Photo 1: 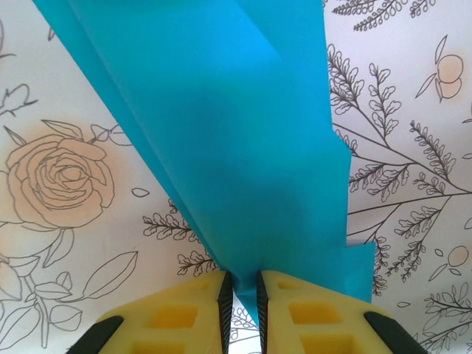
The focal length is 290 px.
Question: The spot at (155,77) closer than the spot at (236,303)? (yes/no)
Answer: Yes

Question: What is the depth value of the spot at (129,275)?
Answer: It's roughly 0.086 meters from the lens.

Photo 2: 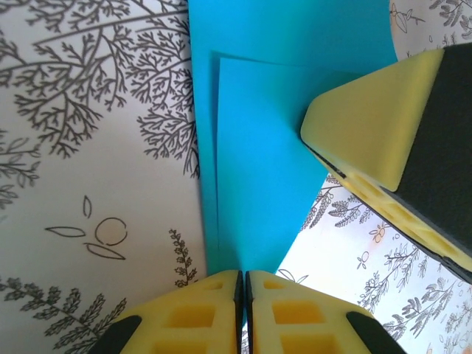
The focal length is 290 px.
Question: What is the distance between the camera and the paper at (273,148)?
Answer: Looks like 0.095 meters.

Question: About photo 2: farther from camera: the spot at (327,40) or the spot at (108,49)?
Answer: My answer is the spot at (327,40).

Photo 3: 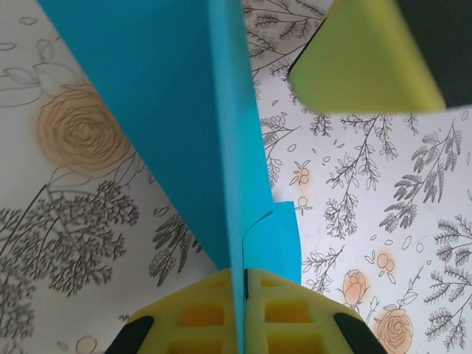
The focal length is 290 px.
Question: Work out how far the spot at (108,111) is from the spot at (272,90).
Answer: It's about 0.088 meters.

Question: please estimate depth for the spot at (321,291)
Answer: The spot at (321,291) sits about 0.156 meters away.

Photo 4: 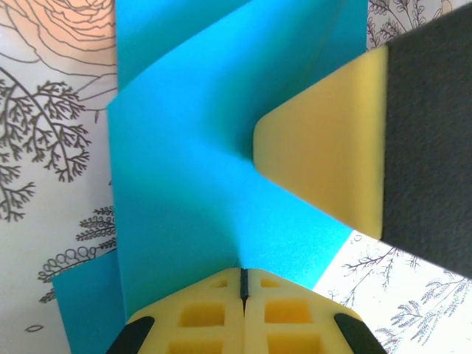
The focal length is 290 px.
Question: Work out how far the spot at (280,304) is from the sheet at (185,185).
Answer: About 0.041 meters, straight-line.

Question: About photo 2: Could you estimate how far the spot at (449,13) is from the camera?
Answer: That's 0.155 meters.

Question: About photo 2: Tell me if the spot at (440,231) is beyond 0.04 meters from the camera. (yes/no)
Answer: Yes

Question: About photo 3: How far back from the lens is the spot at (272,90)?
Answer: Around 0.164 meters.

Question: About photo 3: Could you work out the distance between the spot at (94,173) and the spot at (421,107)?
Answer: About 0.123 meters, straight-line.

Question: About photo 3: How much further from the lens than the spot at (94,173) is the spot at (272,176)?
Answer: By about 0.029 meters.

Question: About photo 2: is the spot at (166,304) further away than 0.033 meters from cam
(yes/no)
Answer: Yes

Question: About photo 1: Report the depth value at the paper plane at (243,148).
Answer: The depth is 0.076 meters.

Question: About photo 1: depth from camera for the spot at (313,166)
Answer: Roughly 0.082 meters.

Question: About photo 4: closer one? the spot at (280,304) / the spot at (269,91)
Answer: The spot at (280,304), by the look of it.

